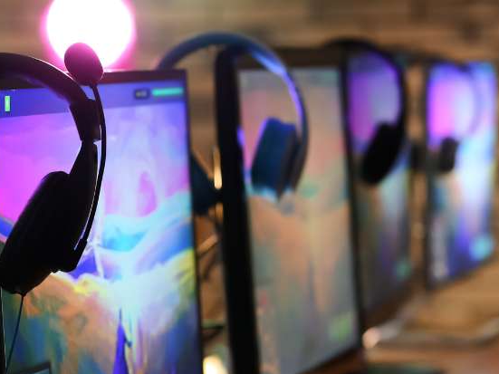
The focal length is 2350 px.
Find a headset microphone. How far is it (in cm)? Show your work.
Location: (89, 77)
Edges: (70, 269), (86, 44)
Size in the image = sqrt((86 - 70)**2 + (269 - 44)**2) = 226 px
Real size ~ 16.5 cm
Distance = focal length * real size / size in the image = 2350 * 16.5 / 226 = 171.6 cm
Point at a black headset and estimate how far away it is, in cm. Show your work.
Location: (57, 191)
Edges: (41, 282), (71, 45)
Size in the image = sqrt((71 - 41)**2 + (282 - 45)**2) = 239 px
Real size ~ 17.1 cm
Distance = focal length * real size / size in the image = 2350 * 17.1 / 239 = 168.1 cm
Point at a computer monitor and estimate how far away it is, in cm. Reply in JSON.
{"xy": [89, 321], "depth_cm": 180.4}
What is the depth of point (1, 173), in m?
1.682
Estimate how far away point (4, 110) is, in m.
1.681
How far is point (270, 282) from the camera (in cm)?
218.2
